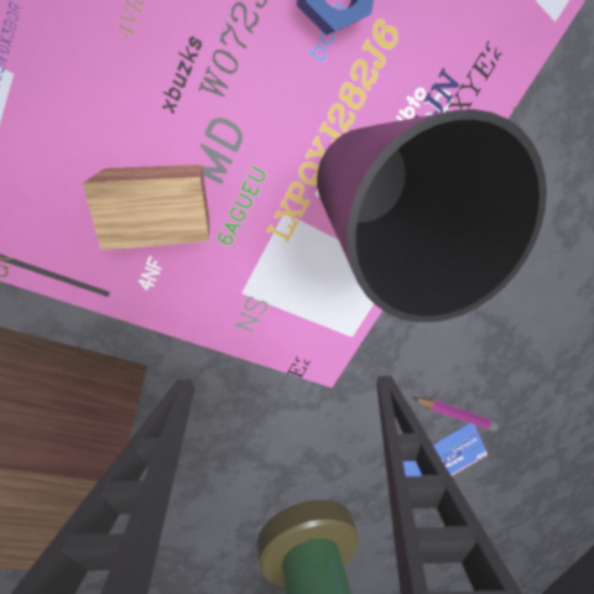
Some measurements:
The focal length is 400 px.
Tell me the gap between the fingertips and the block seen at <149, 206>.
0.115 metres
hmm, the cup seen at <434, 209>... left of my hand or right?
right
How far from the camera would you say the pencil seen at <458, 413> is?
0.331 metres
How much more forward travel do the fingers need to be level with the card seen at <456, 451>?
0.116 metres
